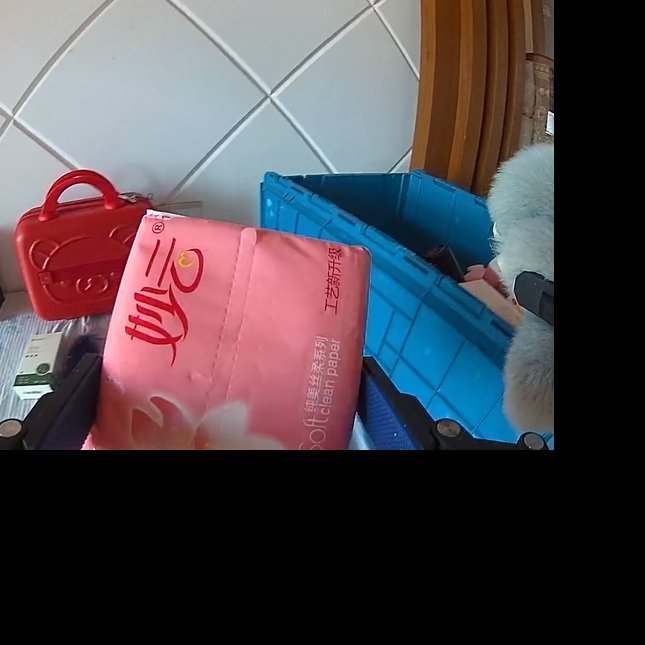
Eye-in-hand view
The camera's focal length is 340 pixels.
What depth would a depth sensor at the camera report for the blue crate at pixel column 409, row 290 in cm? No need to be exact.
31

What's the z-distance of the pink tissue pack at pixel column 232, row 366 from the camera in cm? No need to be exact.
9

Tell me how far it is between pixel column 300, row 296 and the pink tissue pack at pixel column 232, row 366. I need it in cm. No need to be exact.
3

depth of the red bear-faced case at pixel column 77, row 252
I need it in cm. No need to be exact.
55

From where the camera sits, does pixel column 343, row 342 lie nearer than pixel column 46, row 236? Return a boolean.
true

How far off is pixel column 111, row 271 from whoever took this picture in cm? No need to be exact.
60

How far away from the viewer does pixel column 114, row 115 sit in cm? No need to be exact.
65

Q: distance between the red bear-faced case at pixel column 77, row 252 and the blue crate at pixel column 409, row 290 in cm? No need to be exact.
55

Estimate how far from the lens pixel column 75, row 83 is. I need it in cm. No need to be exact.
59

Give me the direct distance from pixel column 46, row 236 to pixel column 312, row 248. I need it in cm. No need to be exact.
59

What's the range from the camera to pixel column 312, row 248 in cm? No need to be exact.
11

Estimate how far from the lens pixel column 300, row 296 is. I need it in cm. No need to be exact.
10

